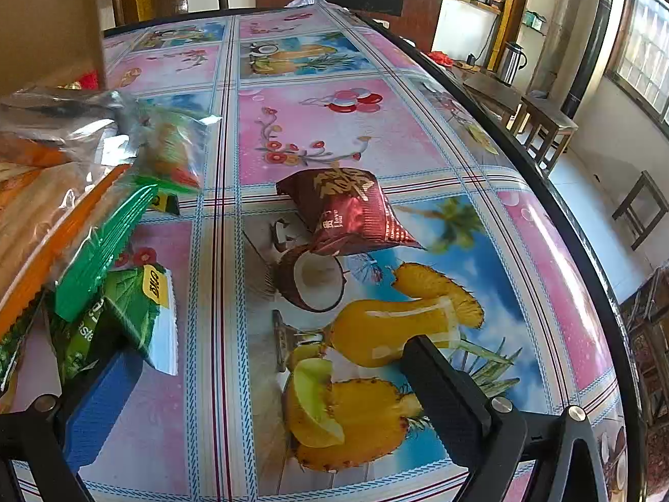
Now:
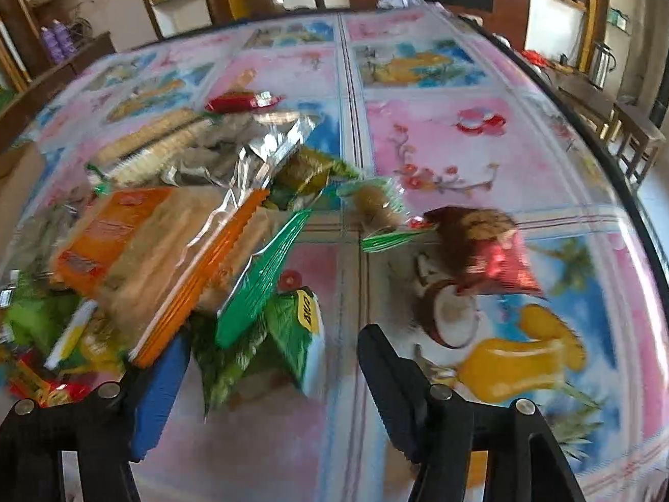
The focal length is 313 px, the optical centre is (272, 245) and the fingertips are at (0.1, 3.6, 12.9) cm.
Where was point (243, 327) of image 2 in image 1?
[83, 298]
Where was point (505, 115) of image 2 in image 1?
[383, 93]
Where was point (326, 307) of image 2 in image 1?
[179, 281]
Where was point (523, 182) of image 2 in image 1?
[396, 151]
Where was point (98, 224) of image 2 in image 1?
out of view
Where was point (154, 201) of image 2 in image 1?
[24, 184]
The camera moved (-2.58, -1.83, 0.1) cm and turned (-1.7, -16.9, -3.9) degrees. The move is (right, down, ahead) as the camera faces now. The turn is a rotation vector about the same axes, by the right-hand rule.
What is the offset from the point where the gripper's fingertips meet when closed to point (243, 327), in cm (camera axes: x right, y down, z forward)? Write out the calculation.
Match in image 1: (83, 298)
Lens distortion: large, but it has little effect on this depth
Without the rotation = (83, 298) rotated by (1.7, 16.9, 3.9) degrees = (191, 274)
Shift in y = 274 - 327 = -53 px
Pixels from centre = 274 - 245 = 29 px
Depth = (focal length × move down - pixels from centre × move ahead) / shift = (313 × (-1.83) - 29 × 0.1) / (-53) = (-572.79 - 2.9) / (-53) = -575.69 / (-53) = 10.9 cm
Right of the camera = (x - centre x) × depth / focal length = (243 - 272) × 10.9 / 313 = -1.0 cm
Down from the camera = (y - centre y) × depth / focal length = (327 - 245) × 10.9 / 313 = 2.9 cm
Offset = (right, down, depth) - fingertips = (-1.0, 2.9, 10.9) - (0.1, 3.6, 12.9) = (-1.1, -0.7, -2.0) cm
Between the fingers? maybe
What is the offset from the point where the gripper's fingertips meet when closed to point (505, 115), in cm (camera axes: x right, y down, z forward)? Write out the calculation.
Match in image 1: (383, 93)
Lens distortion: too large to triangulate
Depth ≈ 18.2 cm
Right of the camera ≈ 18.7 cm
Down from the camera ≈ -10.4 cm
Offset = (right, down, depth) - fingertips = (18.7, -10.4, 18.2) - (0.1, 3.6, 12.9) = (18.6, -14.0, 5.3) cm
Between the fingers? no
